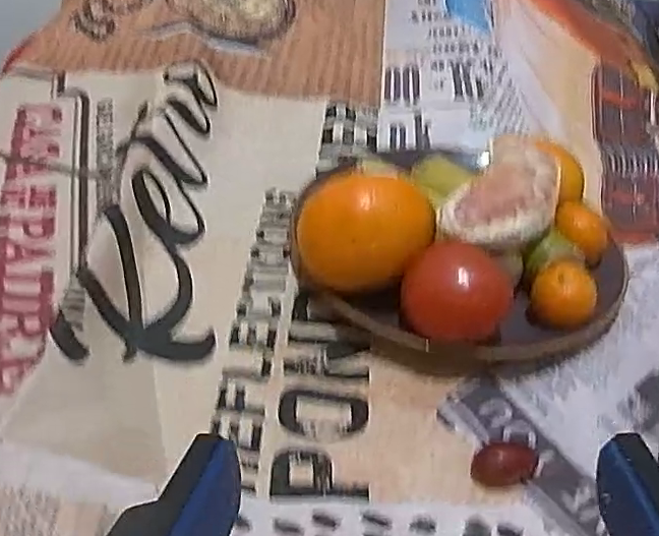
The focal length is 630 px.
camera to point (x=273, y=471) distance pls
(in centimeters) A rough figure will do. 25 cm
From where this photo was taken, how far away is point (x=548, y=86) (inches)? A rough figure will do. 20 in
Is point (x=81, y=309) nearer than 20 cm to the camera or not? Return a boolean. false
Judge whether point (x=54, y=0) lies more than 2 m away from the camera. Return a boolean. false
